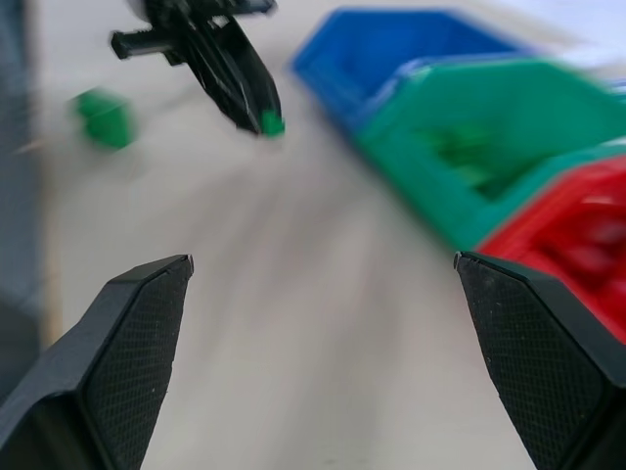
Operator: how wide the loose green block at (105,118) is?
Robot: 3.2cm
